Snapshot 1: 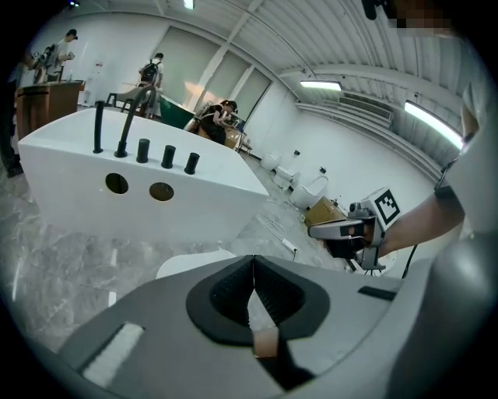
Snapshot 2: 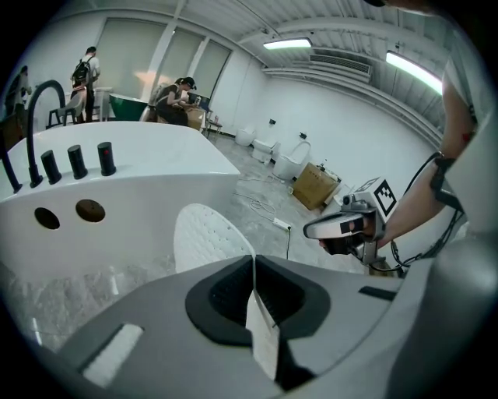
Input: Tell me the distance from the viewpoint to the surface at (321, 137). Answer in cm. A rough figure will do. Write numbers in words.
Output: Two hundred thirty-two centimetres.
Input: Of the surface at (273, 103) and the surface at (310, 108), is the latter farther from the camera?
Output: Nope.
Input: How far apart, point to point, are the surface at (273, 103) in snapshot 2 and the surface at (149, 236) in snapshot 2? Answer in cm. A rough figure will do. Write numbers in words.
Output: Four hundred seventeen centimetres.
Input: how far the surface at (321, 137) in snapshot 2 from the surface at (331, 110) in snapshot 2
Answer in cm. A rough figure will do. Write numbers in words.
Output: Seventy-one centimetres.
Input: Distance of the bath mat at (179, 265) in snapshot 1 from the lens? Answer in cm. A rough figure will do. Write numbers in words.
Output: Sixty-four centimetres.
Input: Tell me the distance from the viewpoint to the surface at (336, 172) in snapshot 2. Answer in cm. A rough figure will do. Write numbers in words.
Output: Two hundred twenty-one centimetres.
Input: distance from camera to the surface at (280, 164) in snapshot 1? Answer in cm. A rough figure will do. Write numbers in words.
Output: Four hundred four centimetres.
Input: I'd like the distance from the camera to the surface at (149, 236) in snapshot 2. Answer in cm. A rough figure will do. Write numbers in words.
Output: Forty-three centimetres.
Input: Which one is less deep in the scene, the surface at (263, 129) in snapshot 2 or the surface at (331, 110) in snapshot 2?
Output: The surface at (331, 110) in snapshot 2.
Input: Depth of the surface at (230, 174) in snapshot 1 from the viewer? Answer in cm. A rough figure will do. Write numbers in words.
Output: Sixty-nine centimetres.
